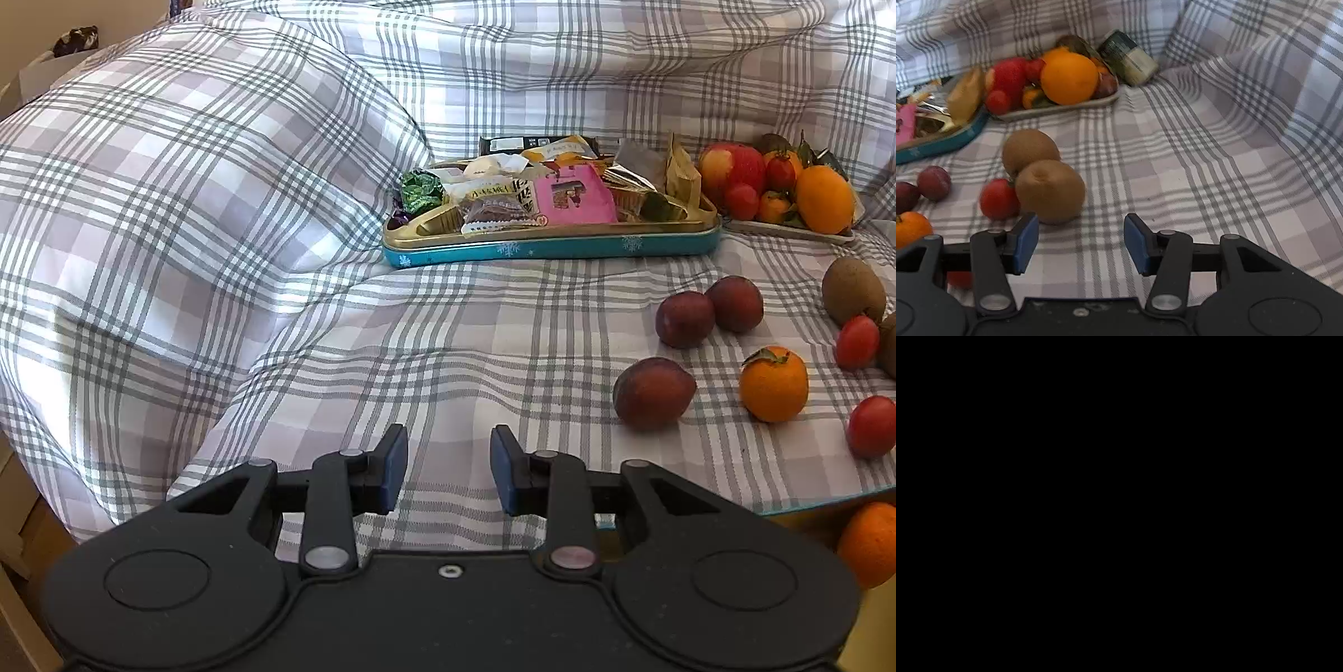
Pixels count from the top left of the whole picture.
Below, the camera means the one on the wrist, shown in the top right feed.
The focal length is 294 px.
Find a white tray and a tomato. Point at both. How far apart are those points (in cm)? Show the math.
White tray: pixel (1059, 107), depth ~ 38.0 cm
Tomato: pixel (999, 198), depth ~ 23.4 cm
Gap across the image ~ 10.1 cm
Depth gap = 38.0 - 23.4 = 14.6 cm
Distance = sqrt(gap across the image**2 + depth gap**2) = sqrt(10.1**2 + 14.6**2) = 17.8 cm
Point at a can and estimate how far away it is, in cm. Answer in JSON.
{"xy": [1128, 57], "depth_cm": 43.8}
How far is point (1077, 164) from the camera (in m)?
0.29
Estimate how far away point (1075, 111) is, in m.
0.38
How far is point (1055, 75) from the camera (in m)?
0.35
